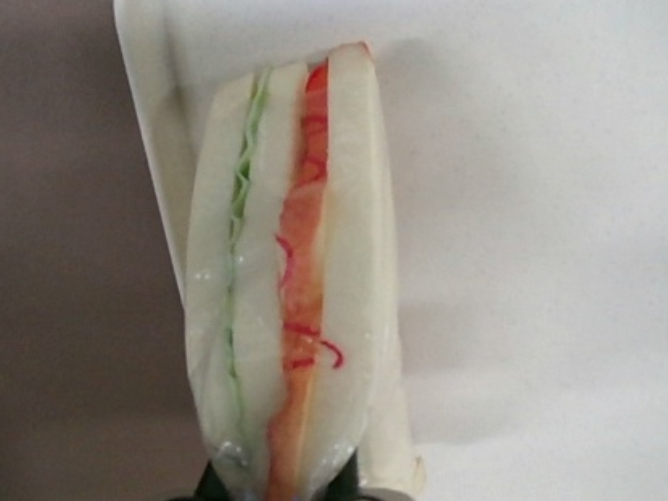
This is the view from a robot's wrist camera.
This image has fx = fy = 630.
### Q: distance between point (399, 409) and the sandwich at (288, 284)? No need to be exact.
5 cm

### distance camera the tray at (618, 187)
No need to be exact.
20 cm

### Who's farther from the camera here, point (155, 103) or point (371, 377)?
point (155, 103)

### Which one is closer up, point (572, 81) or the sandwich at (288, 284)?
the sandwich at (288, 284)

